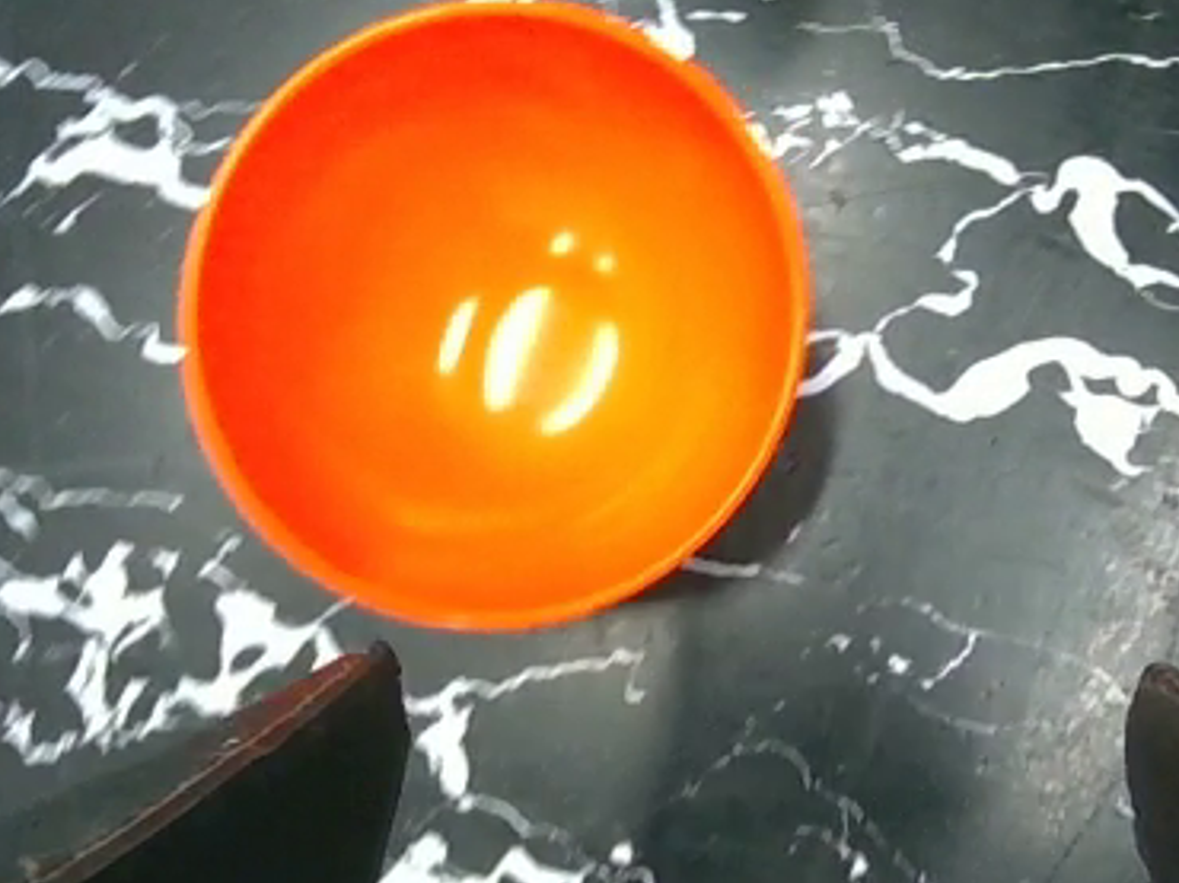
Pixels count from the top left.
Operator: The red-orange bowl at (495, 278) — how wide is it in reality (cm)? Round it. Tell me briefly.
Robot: Width-wise, the red-orange bowl at (495, 278) comes in at 11cm.
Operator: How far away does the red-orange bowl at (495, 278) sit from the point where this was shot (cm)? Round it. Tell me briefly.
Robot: From the lens, the red-orange bowl at (495, 278) is about 25cm away.
